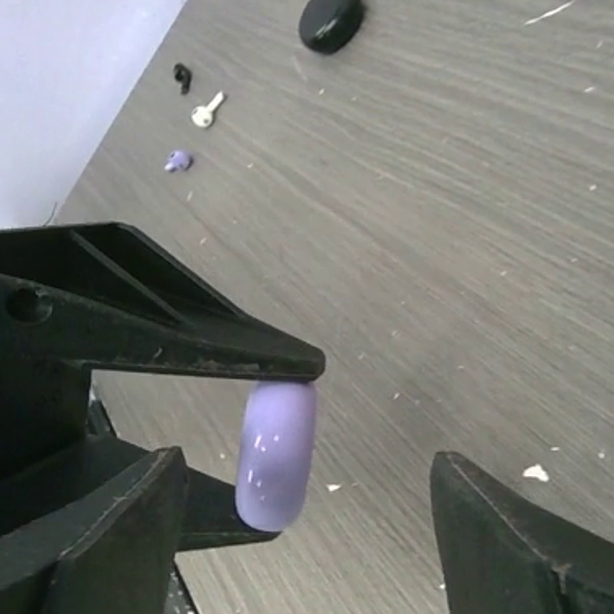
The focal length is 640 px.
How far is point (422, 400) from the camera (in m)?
0.309
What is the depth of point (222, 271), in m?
0.448
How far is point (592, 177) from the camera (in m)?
0.284
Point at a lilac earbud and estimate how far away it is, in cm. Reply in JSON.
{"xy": [276, 456], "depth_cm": 16.6}
